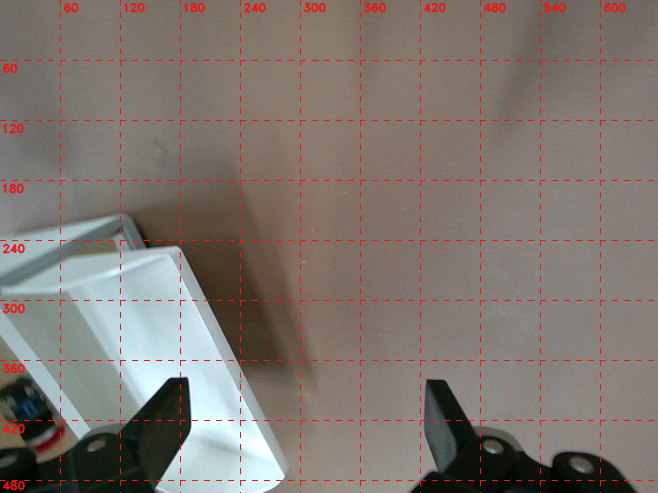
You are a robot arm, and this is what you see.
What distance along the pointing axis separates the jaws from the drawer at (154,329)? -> Roughly 21.8 centimetres
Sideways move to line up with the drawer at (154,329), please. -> 16.2 centimetres left
